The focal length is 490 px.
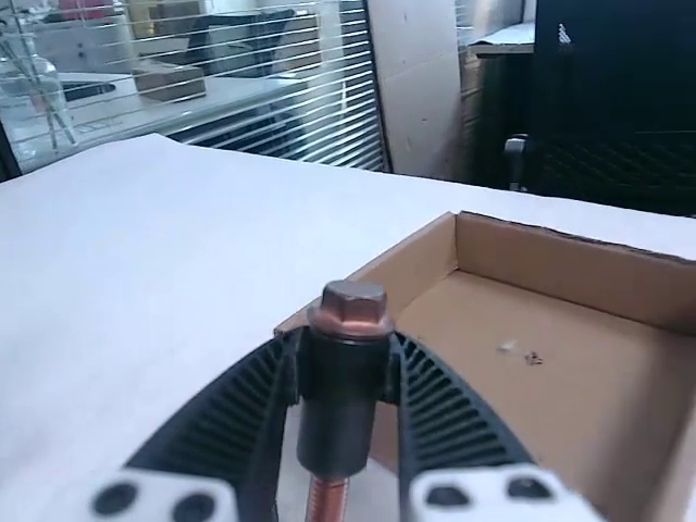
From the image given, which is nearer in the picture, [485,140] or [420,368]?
[420,368]

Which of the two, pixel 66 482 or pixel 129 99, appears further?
pixel 129 99

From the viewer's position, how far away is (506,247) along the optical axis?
0.29 m

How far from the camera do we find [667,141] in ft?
2.09

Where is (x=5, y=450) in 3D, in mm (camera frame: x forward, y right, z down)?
(224, -163, 87)

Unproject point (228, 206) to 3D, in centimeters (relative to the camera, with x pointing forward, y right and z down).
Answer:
(46.2, -12.4, -5.2)

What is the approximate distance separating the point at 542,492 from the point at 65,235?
0.46 m

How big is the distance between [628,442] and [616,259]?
96 mm

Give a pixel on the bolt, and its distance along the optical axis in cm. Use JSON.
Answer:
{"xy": [350, 308], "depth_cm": 11.4}

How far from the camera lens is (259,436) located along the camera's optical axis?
0.290 feet

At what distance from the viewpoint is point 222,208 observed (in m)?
0.46

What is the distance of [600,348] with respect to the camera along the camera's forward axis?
245 millimetres

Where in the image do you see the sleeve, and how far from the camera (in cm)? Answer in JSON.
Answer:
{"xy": [338, 406], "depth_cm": 11.7}

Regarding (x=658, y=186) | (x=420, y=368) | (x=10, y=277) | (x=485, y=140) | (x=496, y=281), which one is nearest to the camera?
(x=420, y=368)

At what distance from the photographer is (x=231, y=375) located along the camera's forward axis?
10.5 cm

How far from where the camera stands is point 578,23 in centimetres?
62.5

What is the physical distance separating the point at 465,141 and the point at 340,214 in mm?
826

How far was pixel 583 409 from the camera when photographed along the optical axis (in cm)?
21.3

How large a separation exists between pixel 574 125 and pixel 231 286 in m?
0.56
